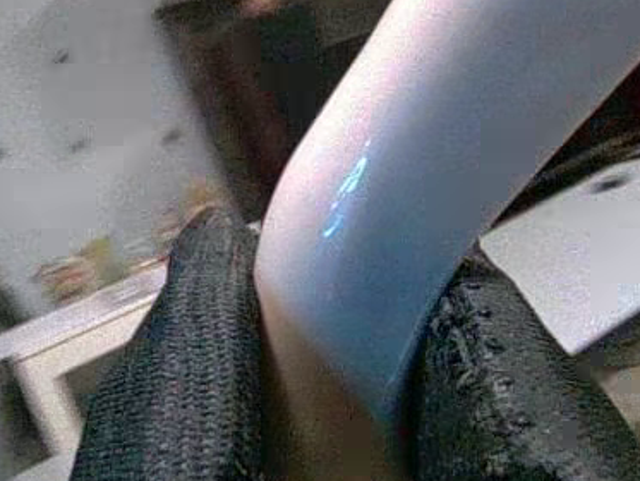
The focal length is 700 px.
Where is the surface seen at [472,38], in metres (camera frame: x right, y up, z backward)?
(0.015, 0.019, -0.067)

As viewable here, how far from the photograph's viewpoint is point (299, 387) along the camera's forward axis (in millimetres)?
76

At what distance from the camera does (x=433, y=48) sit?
0.068m

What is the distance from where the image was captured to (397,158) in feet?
0.227

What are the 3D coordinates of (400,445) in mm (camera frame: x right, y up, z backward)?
(9, -22, -79)

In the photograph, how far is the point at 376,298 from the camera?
0.072 metres

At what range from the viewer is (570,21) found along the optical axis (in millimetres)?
67

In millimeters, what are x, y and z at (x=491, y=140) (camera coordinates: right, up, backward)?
(17, 10, -69)

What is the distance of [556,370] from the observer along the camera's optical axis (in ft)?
0.218

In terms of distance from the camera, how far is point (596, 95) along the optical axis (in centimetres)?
7.3

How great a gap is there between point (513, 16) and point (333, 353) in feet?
0.124

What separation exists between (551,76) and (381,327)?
30mm

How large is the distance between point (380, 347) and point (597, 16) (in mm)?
39

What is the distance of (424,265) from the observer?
0.072 metres

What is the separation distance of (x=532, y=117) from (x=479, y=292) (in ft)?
0.060

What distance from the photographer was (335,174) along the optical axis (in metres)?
0.071
